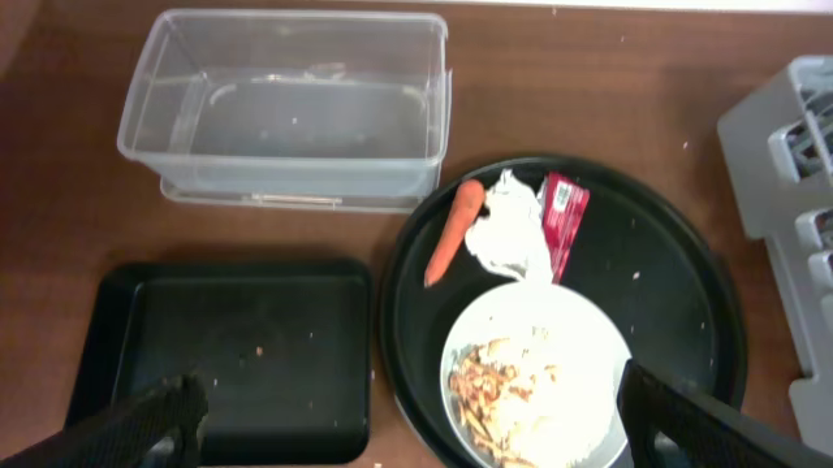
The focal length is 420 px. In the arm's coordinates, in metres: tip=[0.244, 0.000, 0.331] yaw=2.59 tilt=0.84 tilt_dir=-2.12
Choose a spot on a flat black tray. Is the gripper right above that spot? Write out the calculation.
Flat black tray: pixel (234, 358)
Spot straight below the gripper: (415, 400)
Gap right in the picture ≈ -0.186 m
Gap up in the picture ≈ 0.038 m
Picture right, in the arm's axes = (cos(yaw), sin(yaw)) = (cos(2.59), sin(2.59)) = (-0.852, 0.524)
Picture up, in the arm's axes = (-sin(yaw), cos(yaw)) = (-0.524, -0.852)
Move = gap right · picture right + gap up · picture up = -0.186 · (-0.852, 0.524) + 0.038 · (-0.524, -0.852) = (0.139, -0.130) m
New position = tip + move = (0.244, 0.000) + (0.139, -0.130) = (0.383, -0.130) m
Length of the move = √(0.139² + (-0.130)²) = 0.190 m
Lined up (within 0.02 m)? 0.190 ≥ 0.02, so no
